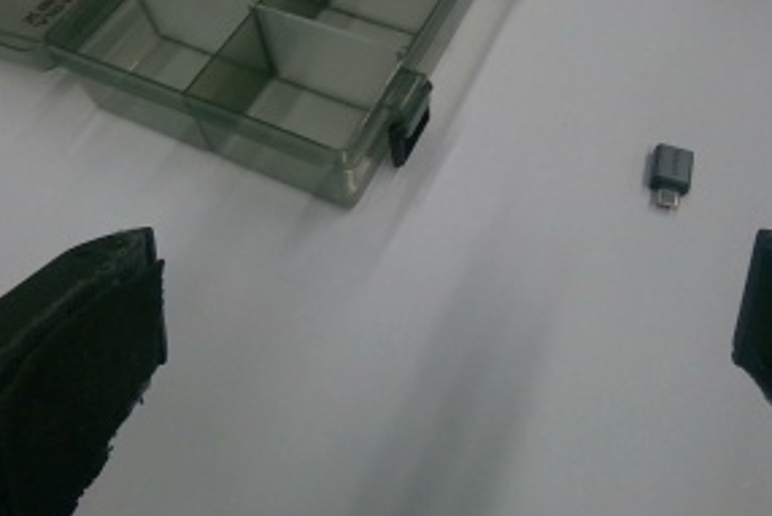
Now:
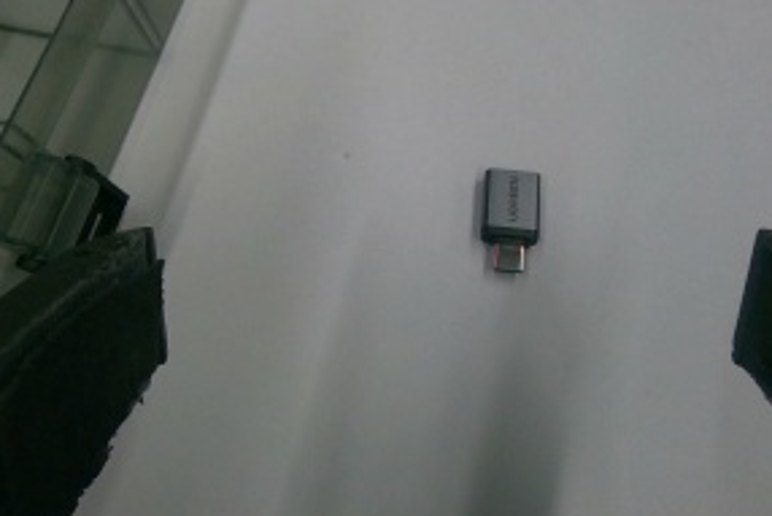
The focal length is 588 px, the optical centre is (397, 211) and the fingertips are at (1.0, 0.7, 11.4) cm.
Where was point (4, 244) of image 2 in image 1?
[390, 112]
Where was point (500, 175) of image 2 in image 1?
[667, 148]
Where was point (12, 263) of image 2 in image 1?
[386, 127]
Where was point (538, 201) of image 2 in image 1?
[690, 167]
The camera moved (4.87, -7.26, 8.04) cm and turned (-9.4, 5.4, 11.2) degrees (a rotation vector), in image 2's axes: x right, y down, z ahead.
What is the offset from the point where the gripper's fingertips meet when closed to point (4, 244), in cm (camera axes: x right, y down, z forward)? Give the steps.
Same point in image 1: (390, 112)
Lens distortion: small
Without the rotation = (390, 112) rotated by (9.4, -5.4, -11.2) degrees = (303, 18)
Disparity in x = 303 - 4 = 299 px
Pixels from centre = 303 - 397 = -94 px
Depth = (focal length * move right - pixels from centre * move ahead) / disparity = (588 * 4.87 - (-94) * 8.04) / 299 = (2863.56 - (-755.76)) / 299 = 3619.32 / 299 = 12.1 cm
Right of the camera = (x - centre x) * depth / focal length = (4 - 397) * 12.1 / 588 = -8.1 cm
Down from the camera = (y - centre y) * depth / focal length = (244 - 211) * 12.1 / 588 = 0.7 cm
Offset = (right, down, depth) - fingertips = (-8.1, 0.7, 12.1) - (1.0, 0.7, 11.4) = (-9.1, 0.0, 0.7) cm
If I closed now, would that point be between the fingertips? no
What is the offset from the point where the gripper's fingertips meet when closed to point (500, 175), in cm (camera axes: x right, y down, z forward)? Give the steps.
Same point in image 1: (667, 148)
Lens distortion: small
Without the rotation = (667, 148) rotated by (9.4, -5.4, -11.2) degrees = (585, 6)
Disparity in y = 6 - 175 = -169 px
Pixels from centre = 6 - 211 = -205 px
Depth = (focal length * move down - pixels from centre * move ahead) / disparity = (588 * (-7.26) - (-205) * 8.04) / (-169) = (-4268.88 - (-1648.2)) / (-169) = -2620.68 / (-169) = 15.5 cm
Right of the camera = (x - centre x) * depth / focal length = (500 - 397) * 15.5 / 588 = 2.7 cm
Down from the camera = (y - centre y) * depth / focal length = (175 - 211) * 15.5 / 588 = -0.9 cm
Offset = (right, down, depth) - fingertips = (2.7, -0.9, 15.5) - (1.0, 0.7, 11.4) = (1.7, -1.6, 4.1) cm
If I closed now, would that point be between the fingertips? no
